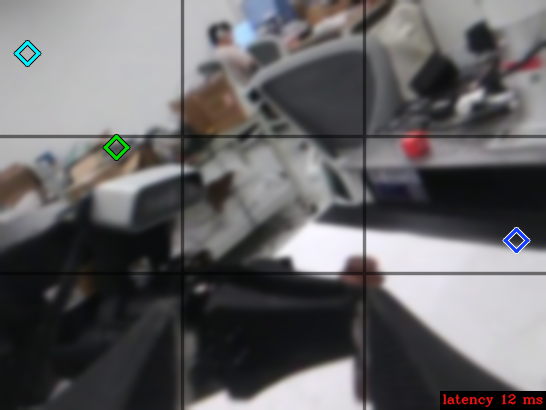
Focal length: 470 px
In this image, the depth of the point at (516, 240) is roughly 0.6 m.
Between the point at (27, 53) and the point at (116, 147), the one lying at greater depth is the point at (27, 53).
